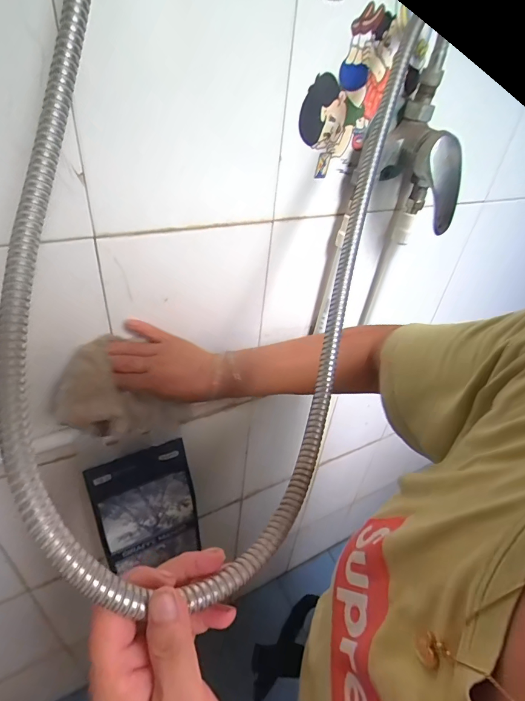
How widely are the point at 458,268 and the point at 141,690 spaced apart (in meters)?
0.83

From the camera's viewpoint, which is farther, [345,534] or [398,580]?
[345,534]

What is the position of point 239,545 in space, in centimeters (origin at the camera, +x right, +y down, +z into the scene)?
(-5.3, 45.5, 89.2)

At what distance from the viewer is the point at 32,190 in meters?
0.22

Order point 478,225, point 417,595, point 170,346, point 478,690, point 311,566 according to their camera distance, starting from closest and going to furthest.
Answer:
point 478,690, point 417,595, point 170,346, point 478,225, point 311,566

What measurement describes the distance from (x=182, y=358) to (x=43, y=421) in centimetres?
18.5

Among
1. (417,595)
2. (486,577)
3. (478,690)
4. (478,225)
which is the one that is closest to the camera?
(478,690)

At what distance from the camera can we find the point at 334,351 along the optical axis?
445 millimetres

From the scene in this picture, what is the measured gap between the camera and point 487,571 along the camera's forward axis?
0.614 feet

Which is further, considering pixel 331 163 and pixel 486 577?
pixel 331 163

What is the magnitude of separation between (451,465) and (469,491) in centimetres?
4.4

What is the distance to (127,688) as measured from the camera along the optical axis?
17.9cm

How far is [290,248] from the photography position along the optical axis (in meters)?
0.53

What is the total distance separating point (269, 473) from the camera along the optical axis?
2.807ft

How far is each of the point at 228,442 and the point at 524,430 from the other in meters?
0.74

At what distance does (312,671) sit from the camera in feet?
1.05

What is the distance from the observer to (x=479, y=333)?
0.29m

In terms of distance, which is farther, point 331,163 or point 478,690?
point 331,163

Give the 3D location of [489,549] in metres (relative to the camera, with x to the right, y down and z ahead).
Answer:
(0.113, 0.100, 0.191)

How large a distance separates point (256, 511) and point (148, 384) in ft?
1.92

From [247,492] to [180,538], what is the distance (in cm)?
24.6

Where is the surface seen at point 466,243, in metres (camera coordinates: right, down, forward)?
(0.384, -0.202, 0.720)

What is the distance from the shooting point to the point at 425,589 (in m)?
0.22
